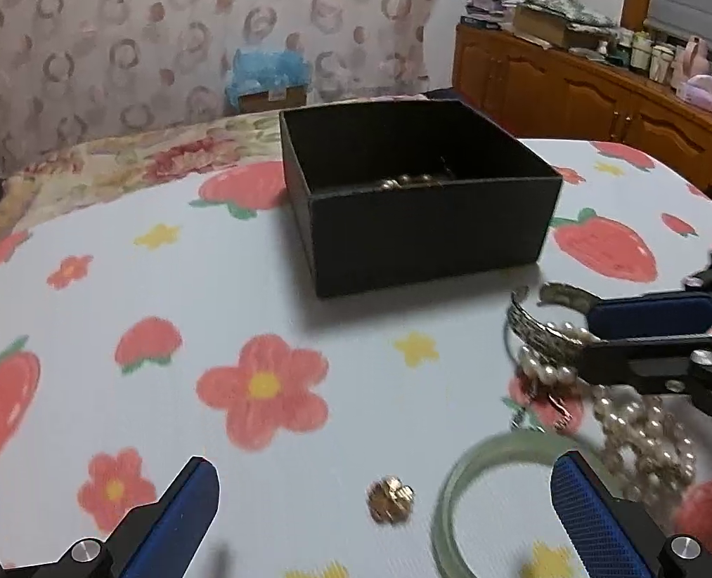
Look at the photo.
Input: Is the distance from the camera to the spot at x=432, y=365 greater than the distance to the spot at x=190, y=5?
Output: No.
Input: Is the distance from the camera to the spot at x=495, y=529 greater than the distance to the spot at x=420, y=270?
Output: No.
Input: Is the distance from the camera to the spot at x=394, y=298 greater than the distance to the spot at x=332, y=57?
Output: No.
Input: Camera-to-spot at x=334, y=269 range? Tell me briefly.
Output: Roughly 199 millimetres from the viewpoint.
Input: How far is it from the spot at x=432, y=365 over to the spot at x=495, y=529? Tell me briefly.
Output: Somewhere around 74 millimetres.
